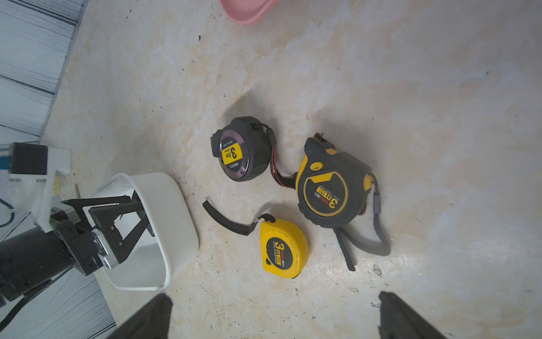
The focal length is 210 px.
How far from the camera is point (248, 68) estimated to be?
0.770ft

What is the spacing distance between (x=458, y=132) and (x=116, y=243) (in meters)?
0.343

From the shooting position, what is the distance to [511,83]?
13.5 cm

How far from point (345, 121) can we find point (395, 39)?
0.066m

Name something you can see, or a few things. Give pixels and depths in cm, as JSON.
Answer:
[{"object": "round dark tape measure", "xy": [240, 154], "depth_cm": 21.6}]

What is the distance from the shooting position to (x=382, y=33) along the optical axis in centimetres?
16.6

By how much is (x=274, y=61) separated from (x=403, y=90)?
0.394 feet

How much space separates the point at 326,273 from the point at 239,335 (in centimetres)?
21.2

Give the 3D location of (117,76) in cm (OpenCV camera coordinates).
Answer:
(-25.4, -14.3, 36.7)

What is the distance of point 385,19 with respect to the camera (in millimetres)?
163

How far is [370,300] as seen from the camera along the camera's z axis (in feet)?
0.709

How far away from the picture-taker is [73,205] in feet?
0.854

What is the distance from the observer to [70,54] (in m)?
0.436

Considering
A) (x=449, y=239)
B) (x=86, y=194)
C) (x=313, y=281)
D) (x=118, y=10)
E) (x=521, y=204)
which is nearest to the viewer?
(x=521, y=204)

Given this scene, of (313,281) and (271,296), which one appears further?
(271,296)

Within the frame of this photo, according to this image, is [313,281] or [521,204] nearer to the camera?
[521,204]

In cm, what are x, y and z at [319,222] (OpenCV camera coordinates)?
(4.3, 4.4, 18.8)

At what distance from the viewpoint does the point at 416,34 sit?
0.509 ft
